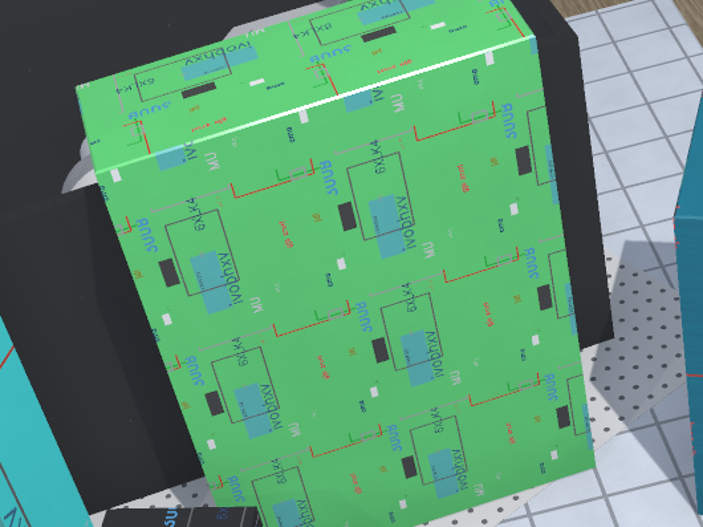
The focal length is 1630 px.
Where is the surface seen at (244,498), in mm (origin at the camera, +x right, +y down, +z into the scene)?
(-44, 97, 674)

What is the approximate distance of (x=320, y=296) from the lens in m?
0.620

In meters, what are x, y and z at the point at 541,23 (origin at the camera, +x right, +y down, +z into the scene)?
(0.080, -0.101, 0.689)

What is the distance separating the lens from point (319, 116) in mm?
571

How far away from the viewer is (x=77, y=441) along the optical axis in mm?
724

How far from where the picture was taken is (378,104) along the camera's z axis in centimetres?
57.4

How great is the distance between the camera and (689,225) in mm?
584

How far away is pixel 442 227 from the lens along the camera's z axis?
0.615 m

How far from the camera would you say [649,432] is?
2.385ft

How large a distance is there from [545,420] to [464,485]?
0.046m

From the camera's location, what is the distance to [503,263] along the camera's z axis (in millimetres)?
633

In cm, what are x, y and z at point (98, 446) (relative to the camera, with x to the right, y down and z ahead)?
(-11.3, 8.2, 72.9)

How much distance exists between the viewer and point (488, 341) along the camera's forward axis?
656 millimetres
